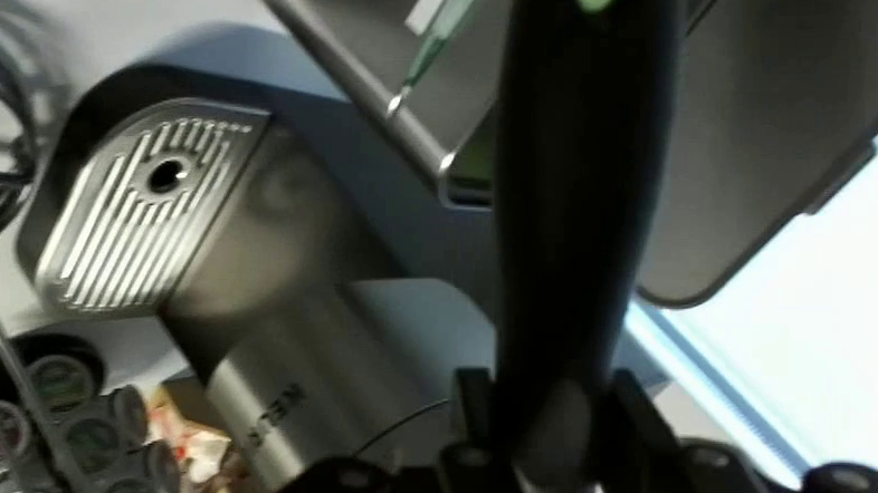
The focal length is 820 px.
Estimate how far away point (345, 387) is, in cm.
43.5
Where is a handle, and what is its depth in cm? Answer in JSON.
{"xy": [591, 60], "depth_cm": 13.3}
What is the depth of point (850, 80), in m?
0.39
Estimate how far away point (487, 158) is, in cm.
39.1
